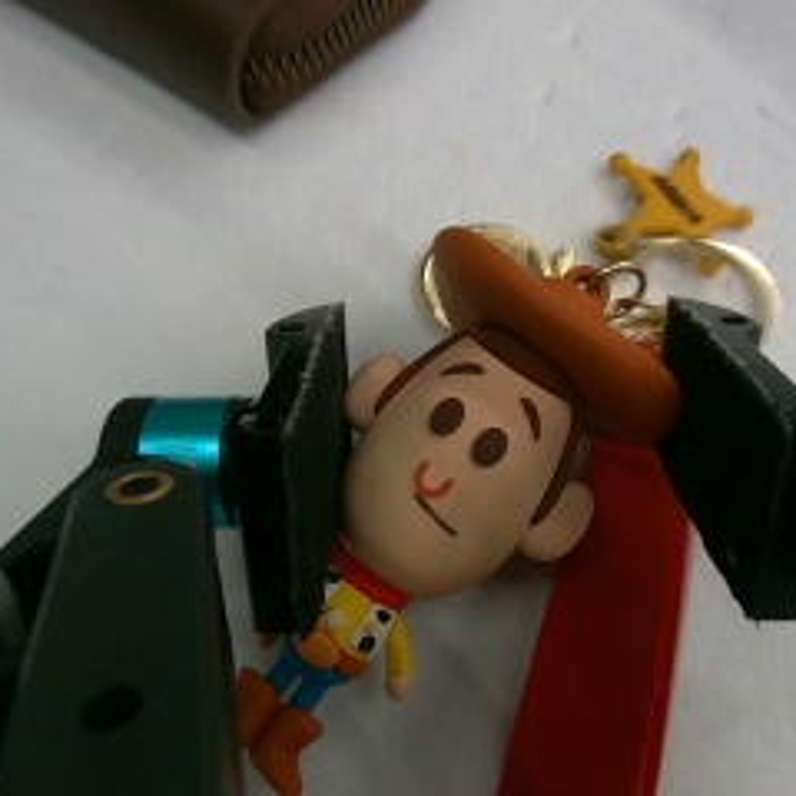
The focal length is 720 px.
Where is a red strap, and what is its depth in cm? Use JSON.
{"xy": [592, 714], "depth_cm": 9.5}
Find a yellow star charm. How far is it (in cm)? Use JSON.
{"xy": [678, 210], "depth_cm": 13.8}
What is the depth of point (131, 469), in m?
0.06
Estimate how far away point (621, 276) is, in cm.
13.1
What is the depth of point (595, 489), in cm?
10.8
